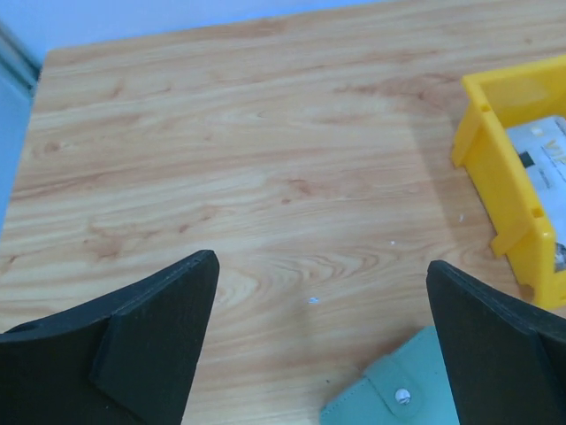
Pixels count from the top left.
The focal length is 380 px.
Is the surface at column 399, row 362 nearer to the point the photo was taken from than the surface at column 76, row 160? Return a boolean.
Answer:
true
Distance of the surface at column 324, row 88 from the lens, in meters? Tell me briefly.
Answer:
Roughly 0.405 metres from the viewpoint.
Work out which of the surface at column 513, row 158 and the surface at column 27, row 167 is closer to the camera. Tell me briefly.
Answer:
The surface at column 513, row 158, it seems.
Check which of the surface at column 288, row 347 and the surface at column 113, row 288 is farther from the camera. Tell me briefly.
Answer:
It's the surface at column 113, row 288.
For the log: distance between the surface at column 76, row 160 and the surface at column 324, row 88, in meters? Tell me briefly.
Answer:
The distance is about 0.266 metres.
